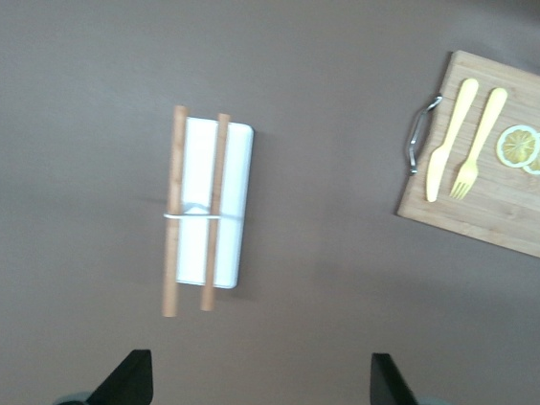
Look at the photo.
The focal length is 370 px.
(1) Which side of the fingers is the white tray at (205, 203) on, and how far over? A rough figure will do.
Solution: 0.10 meters left
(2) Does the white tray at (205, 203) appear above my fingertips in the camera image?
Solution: yes
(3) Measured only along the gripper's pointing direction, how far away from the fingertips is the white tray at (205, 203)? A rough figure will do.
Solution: approx. 0.33 meters
